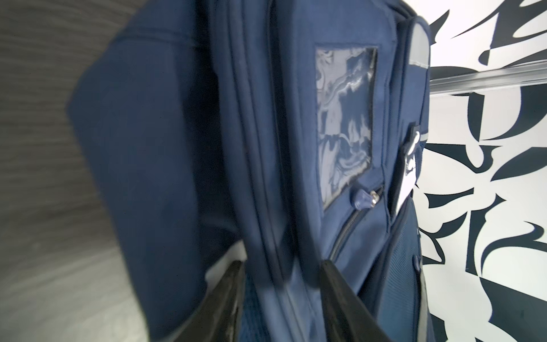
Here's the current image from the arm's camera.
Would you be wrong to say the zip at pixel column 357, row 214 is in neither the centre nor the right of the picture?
yes

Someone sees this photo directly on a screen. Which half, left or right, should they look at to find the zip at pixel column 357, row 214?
right

